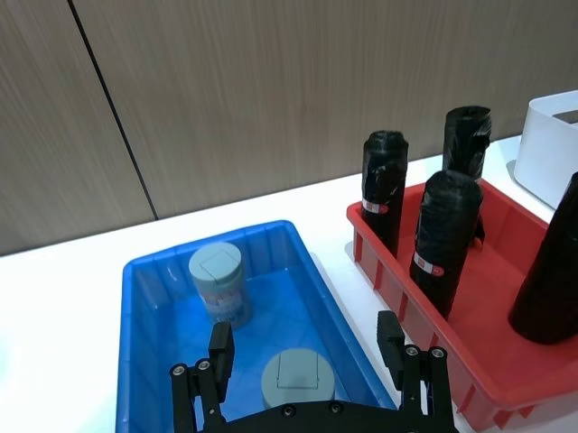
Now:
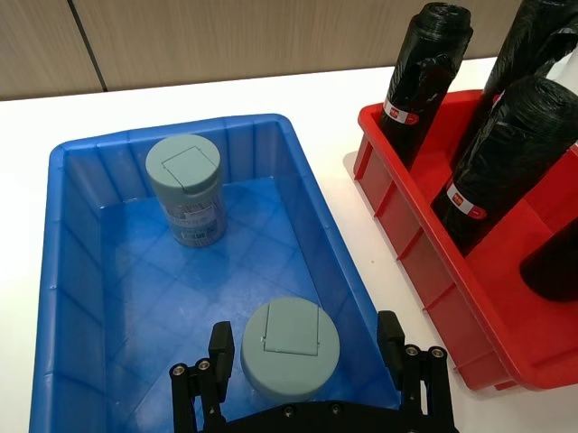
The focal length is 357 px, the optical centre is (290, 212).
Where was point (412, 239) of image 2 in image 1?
[401, 302]
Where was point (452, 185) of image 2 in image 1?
[415, 253]
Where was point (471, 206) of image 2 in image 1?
[431, 266]
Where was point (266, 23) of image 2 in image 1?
[272, 155]
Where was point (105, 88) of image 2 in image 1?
[156, 218]
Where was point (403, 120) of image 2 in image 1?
[377, 210]
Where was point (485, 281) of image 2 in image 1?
[478, 334]
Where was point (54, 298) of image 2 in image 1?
[128, 367]
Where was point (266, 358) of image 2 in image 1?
[279, 393]
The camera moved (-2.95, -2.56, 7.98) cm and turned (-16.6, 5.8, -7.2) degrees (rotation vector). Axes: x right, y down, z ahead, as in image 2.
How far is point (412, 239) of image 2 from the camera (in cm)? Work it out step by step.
In image 1: (401, 302)
Lens distortion: small
With the camera's turn undone = (401, 302) rotated by (16.6, -5.8, 7.2) degrees = (354, 206)
Parallax in x = 354 - 412 = -58 px
Pixels from centre = 354 - 290 = 64 px
Depth = (focal length · move right - pixels from centre · move ahead) / parallax = (357 · (-2.95) - 64 · 7.98) / (-58) = (-1053.15 - 510.72) / (-58) = -1563.87 / (-58) = 27.0 cm
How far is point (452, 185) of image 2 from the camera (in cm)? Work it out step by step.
In image 1: (415, 253)
Lens distortion: small
With the camera's turn undone = (415, 253) rotated by (16.6, -5.8, 7.2) degrees = (376, 162)
Parallax in x = 376 - 452 = -76 px
Pixels from centre = 376 - 290 = 86 px
Depth = (focal length · move right - pixels from centre · move ahead) / parallax = (357 · (-2.95) - 86 · 7.98) / (-76) = (-1053.15 - 686.28) / (-76) = -1739.43 / (-76) = 22.9 cm
